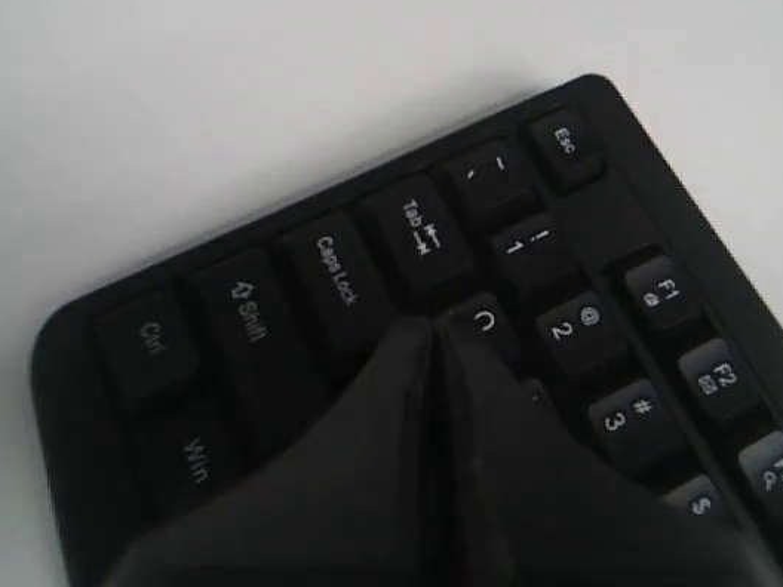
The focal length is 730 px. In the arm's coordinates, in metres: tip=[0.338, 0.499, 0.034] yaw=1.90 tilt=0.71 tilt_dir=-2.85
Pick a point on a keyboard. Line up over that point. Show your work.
Keyboard: at (542, 224)
Going straight down, the gripper lands at: (421, 421)
Gap right in the picture ~ 0.023 m
Gap up in the picture ~ 0.039 m
Picture right, in the arm's axes = (cos(yaw), sin(yaw)) = (cos(1.90), sin(1.90)) = (-0.323, 0.946)
Picture up, in the arm's axes = (-sin(yaw), cos(yaw)) = (-0.946, -0.323)
Move = gap right * picture right + gap up * picture up = 0.023 * (-0.323, 0.946) + 0.039 * (-0.946, -0.323) = (-0.044, 0.009) m
New position = tip + move = (0.338, 0.499) + (-0.044, 0.009) = (0.294, 0.508) m
Length of the move = sqrt((-0.044)**2 + 0.009**2) = 0.045 m
Lined up already (within 0.02 m)? 0.045 >= 0.02, so no
